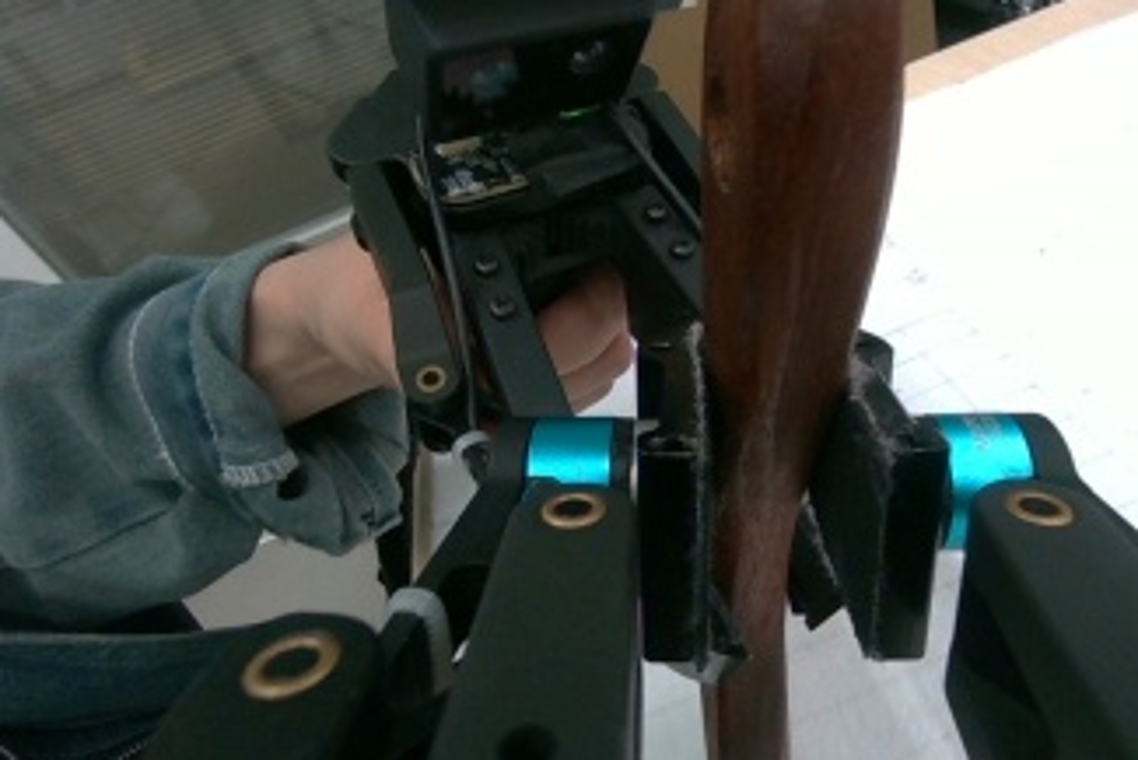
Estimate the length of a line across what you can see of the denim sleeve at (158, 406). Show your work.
Actual span: about 13.0 cm
Edges: (141, 265), (181, 596)
Span in the image = sqrt((181 - 141)^2 + (596 - 265)^2) = 333 px
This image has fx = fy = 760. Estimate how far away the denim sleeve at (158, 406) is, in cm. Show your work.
Distance from the camera = focal length * actual span / span in the image = 760 * 13.0 / 333 = 29.7 cm
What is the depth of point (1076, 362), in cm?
28.5
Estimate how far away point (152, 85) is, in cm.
210.5
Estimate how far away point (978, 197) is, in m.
0.388
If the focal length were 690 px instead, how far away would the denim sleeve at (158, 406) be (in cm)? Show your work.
Distance from the camera = focal length * actual span / span in the image = 690 * 13.0 / 333 = 26.9 cm
